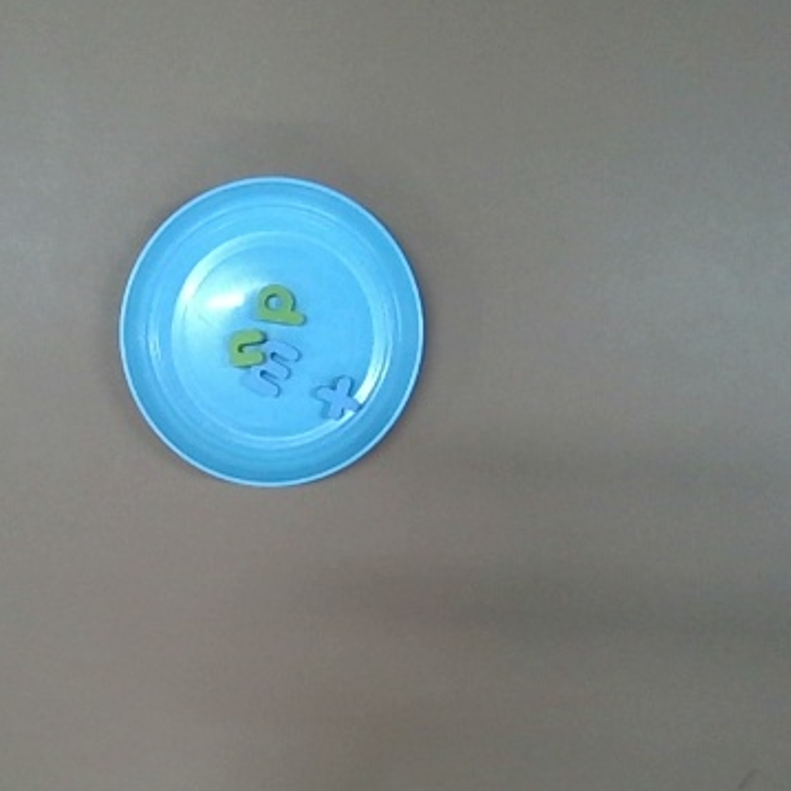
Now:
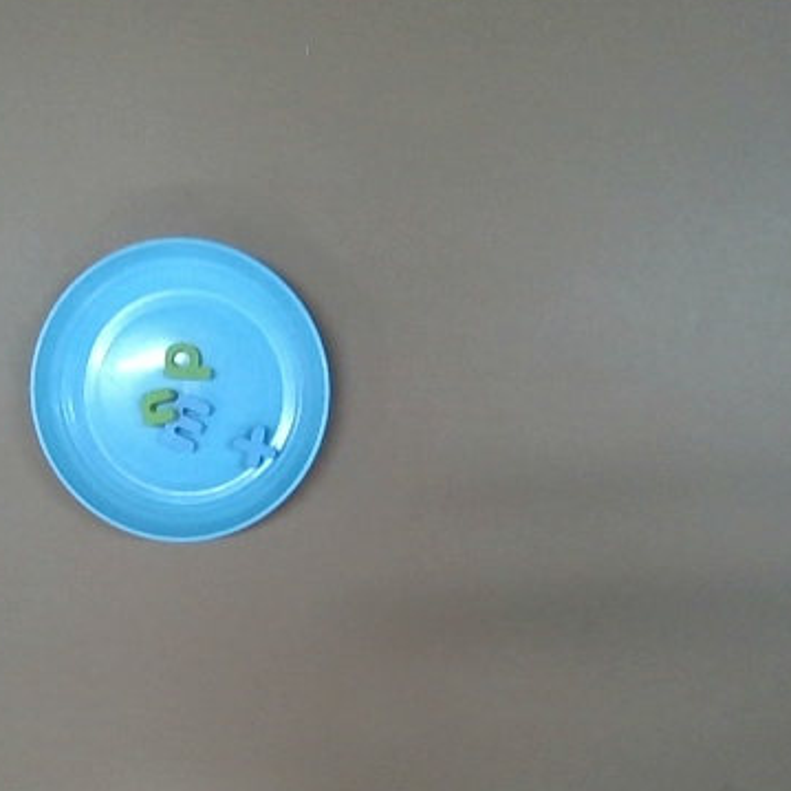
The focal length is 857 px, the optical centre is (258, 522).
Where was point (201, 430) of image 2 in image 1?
[286, 376]
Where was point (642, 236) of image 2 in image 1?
[750, 225]
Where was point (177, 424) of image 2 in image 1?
[263, 367]
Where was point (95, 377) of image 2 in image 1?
[184, 312]
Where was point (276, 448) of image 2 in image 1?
[359, 401]
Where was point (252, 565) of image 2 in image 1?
[320, 516]
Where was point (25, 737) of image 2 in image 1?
[75, 664]
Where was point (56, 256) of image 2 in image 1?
[156, 183]
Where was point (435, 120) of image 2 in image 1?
[559, 82]
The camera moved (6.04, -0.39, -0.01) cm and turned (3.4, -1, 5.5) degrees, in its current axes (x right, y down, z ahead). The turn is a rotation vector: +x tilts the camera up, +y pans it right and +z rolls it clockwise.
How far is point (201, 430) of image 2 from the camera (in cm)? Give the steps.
In image 1: (286, 376)
Lens distortion: small
Corrected for the turn = (286, 376) rotated by (-3.4, 1, -5.5) degrees = (289, 425)
Disparity in x = 289 - 201 = 88 px
Pixels from centre = 289 - 258 = 31 px
Depth = (focal length * move right - pixels from centre * move ahead) / disparity = (857 * 6.04 - 31 * (-0.01)) / 88 = (5176.28 - (-0.31)) / 88 = 5176.59 / 88 = 58.8 cm
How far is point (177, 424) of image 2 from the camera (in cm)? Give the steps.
In image 1: (263, 367)
Lens distortion: small
Corrected for the turn = (263, 367) rotated by (-3.4, 1, -5.5) degrees = (266, 418)
Disparity in x = 266 - 177 = 89 px
Pixels from centre = 266 - 258 = 8 px
Depth = (focal length * move right - pixels from centre * move ahead) / disparity = (857 * 6.04 - 8 * (-0.01)) / 89 = (5176.28 - (-0.08)) / 89 = 5176.36 / 89 = 58.2 cm
